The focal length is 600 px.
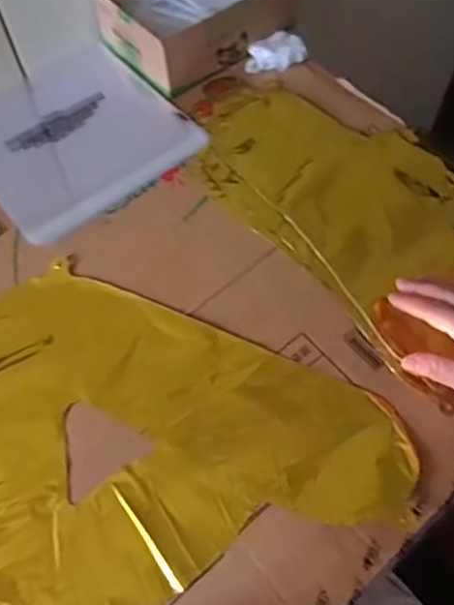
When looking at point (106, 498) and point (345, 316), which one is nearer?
point (106, 498)

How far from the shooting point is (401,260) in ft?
1.752

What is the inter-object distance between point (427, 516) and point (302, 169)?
33.1cm

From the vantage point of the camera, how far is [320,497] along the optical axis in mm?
449

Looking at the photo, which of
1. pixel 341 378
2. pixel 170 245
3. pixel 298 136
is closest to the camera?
pixel 341 378

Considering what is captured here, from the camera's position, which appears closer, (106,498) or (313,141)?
(106,498)

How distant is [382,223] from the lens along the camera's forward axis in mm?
552

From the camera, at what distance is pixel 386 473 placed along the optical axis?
0.452 meters

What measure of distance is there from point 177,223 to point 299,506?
0.276 m

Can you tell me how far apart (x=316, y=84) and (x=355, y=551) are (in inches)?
18.43

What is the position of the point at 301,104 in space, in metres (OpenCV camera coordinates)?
(0.080, -0.212, 0.643)

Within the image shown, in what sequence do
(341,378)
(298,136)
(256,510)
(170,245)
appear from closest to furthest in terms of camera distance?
(256,510), (341,378), (170,245), (298,136)

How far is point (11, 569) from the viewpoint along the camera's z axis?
424mm

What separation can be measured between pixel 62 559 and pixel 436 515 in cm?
27.6

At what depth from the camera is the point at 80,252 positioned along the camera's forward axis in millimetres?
549

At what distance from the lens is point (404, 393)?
485 millimetres

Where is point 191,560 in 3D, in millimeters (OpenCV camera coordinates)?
(-25, 184, 427)

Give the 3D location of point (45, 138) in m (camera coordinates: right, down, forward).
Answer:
(-0.188, -0.170, 0.629)

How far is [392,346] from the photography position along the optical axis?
0.513m

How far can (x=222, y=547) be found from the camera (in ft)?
1.418

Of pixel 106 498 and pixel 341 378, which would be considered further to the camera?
pixel 341 378

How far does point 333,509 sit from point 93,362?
221 millimetres

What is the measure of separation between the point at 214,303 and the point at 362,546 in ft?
0.740
